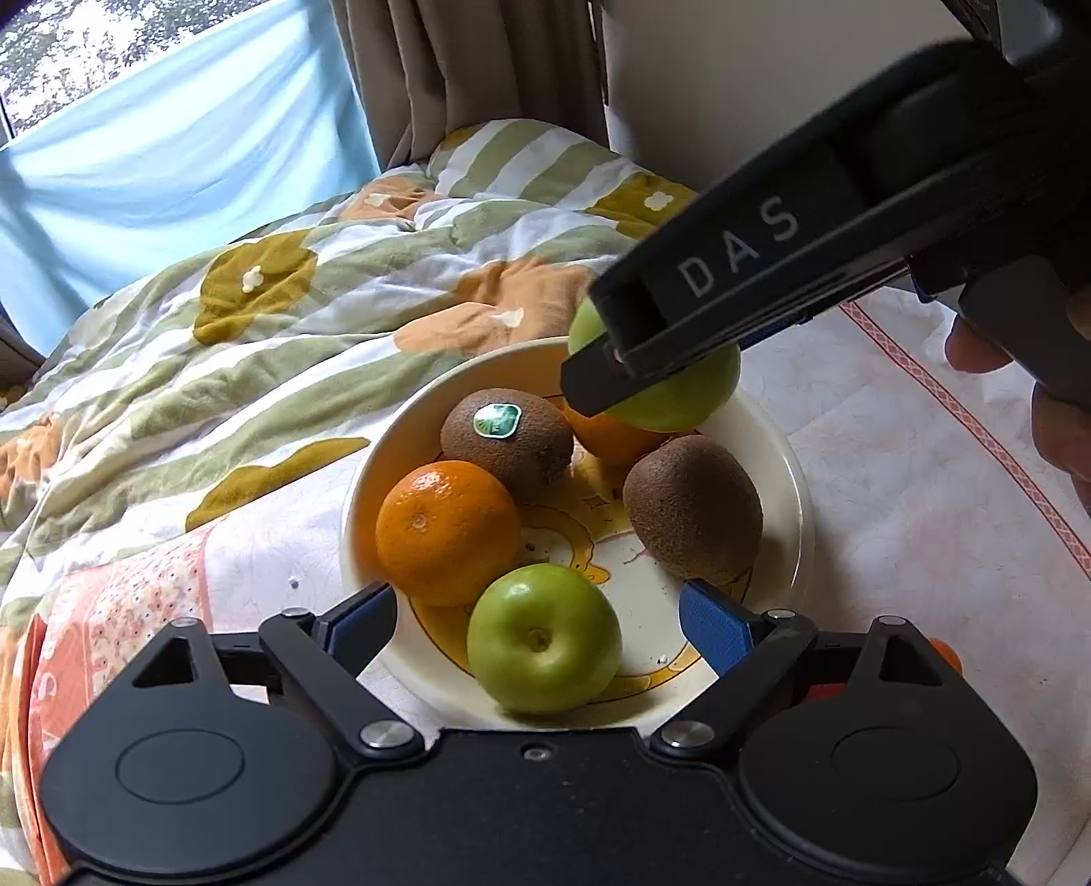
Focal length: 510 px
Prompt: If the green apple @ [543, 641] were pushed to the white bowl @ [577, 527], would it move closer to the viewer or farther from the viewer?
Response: farther

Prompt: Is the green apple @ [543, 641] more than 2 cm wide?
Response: yep

